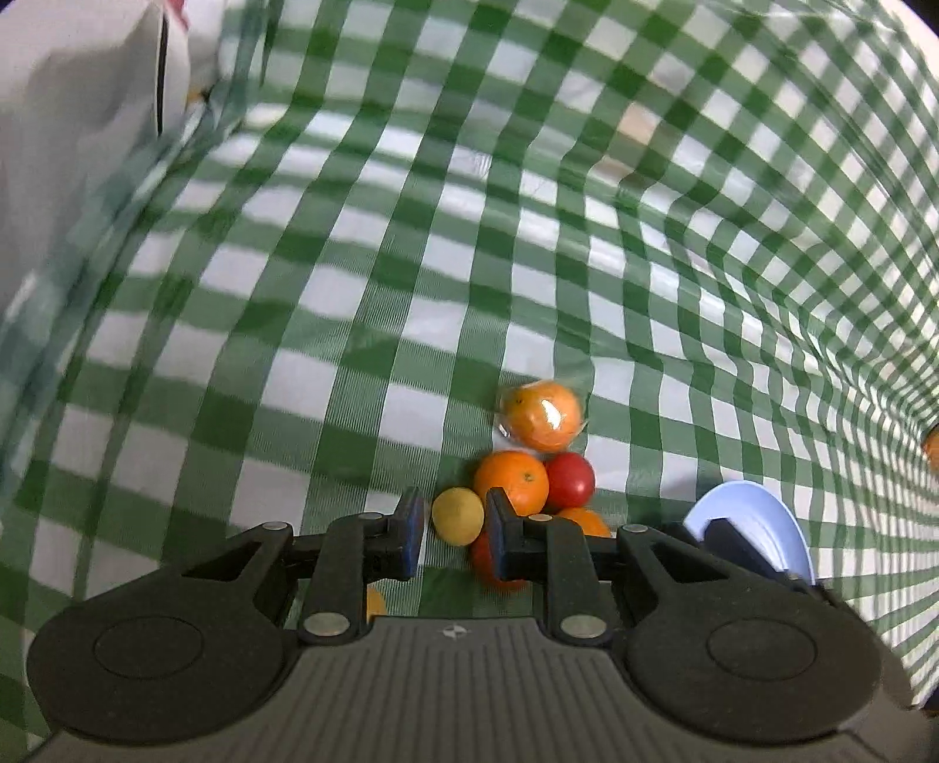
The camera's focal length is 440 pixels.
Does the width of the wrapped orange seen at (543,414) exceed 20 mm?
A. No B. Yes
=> B
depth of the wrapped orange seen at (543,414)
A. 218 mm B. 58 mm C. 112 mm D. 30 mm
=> A
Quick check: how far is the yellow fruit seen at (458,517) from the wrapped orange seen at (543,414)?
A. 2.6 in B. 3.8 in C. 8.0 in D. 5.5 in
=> A
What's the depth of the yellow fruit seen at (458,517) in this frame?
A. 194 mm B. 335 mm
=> A
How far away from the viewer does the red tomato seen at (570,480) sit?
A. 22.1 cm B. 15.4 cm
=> A
